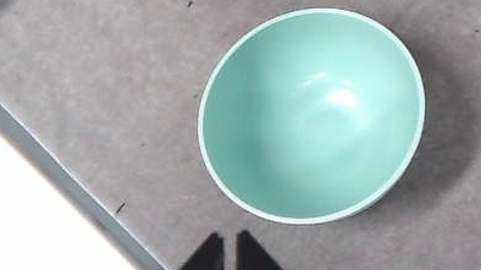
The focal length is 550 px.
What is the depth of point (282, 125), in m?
0.338
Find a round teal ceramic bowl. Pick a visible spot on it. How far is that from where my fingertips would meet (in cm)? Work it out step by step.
Where the fingertips would meet: pixel (231, 250), depth ~ 12.3 cm
Round teal ceramic bowl: pixel (310, 114), depth ~ 33.7 cm
Ahead = object depth - fingertip depth = 33.7 - 12.3 = 21.4 cm
Right of the fingertips ~ 5.0 cm
Down from the fingertips ~ -3.2 cm
Distance = sqrt(ahead**2 + right**2 + down**2) = sqrt(21.4**2 + 5.0**2 + (-3.2)**2) = 22.2 cm
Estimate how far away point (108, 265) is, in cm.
35.9
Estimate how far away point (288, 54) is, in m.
0.327
